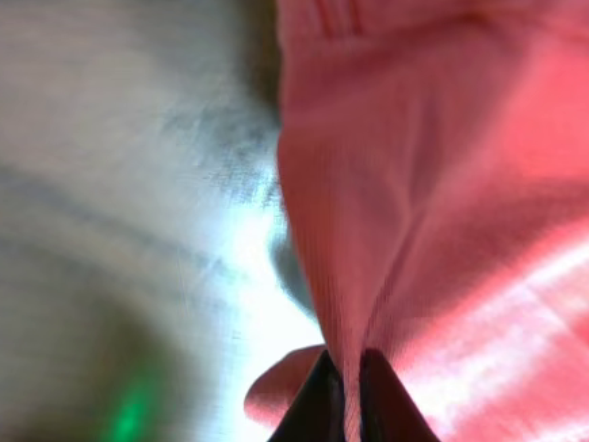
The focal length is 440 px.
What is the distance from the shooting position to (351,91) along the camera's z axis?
92mm

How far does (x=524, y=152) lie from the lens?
92mm

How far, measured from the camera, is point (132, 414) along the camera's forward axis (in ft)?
0.54

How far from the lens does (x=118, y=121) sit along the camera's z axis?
10.8cm

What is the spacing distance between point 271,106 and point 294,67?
0.01 meters

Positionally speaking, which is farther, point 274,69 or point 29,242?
point 29,242

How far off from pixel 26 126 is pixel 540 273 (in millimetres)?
131

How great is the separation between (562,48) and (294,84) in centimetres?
5.6

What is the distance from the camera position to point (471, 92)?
87 mm

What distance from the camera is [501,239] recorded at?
10.2cm

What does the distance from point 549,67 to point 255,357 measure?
0.12m

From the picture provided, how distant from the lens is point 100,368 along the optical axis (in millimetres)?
153

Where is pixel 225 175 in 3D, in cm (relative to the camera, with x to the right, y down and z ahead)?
(-1.7, -1.1, 11.4)

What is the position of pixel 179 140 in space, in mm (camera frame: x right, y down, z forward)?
(-27, -19, 110)

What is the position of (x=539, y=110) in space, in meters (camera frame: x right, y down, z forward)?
(0.052, -0.024, 0.087)

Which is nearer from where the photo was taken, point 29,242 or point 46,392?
point 29,242

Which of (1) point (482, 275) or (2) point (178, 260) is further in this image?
(2) point (178, 260)

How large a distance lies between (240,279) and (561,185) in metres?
0.09

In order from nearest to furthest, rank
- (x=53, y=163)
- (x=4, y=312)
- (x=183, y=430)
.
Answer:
(x=53, y=163), (x=4, y=312), (x=183, y=430)

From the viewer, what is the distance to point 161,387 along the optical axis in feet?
0.51

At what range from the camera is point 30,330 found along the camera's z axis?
145mm

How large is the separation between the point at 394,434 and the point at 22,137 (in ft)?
0.35

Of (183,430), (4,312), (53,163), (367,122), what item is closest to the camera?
(367,122)
